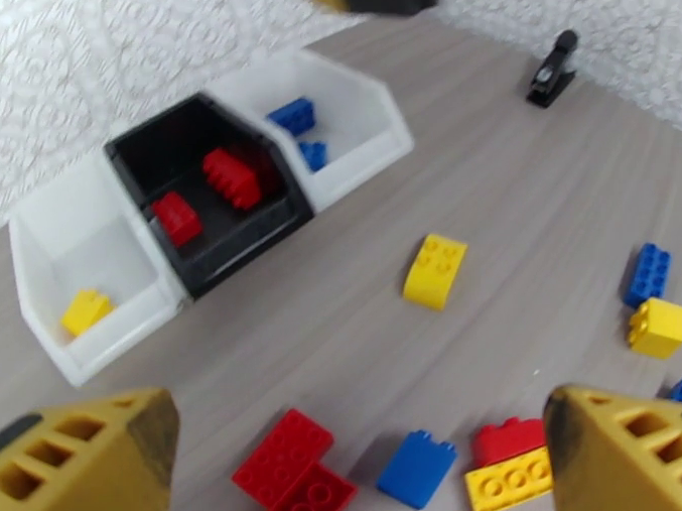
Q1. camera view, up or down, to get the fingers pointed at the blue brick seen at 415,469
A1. Head down to aim at the blue brick seen at 415,469.

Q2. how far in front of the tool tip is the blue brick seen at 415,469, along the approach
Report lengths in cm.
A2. About 5.3 centimetres, forward only.

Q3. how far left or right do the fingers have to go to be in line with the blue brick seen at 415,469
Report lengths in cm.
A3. Roughly 3.2 centimetres right for the blue brick seen at 415,469.

